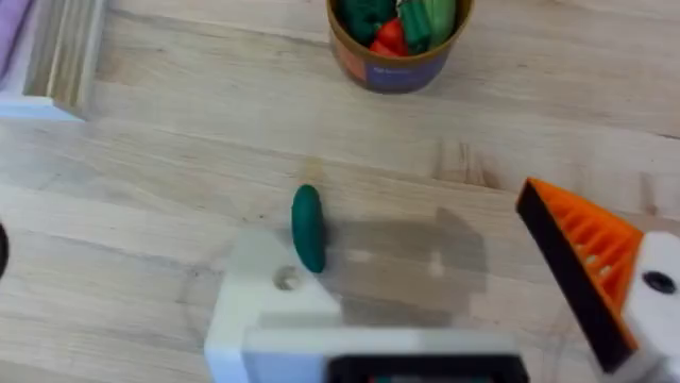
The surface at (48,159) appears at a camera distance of 46 cm.
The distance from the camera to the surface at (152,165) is 45 cm.
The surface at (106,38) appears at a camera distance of 49 cm.
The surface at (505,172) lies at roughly 44 cm from the camera.
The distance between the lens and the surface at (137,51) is 50 cm.
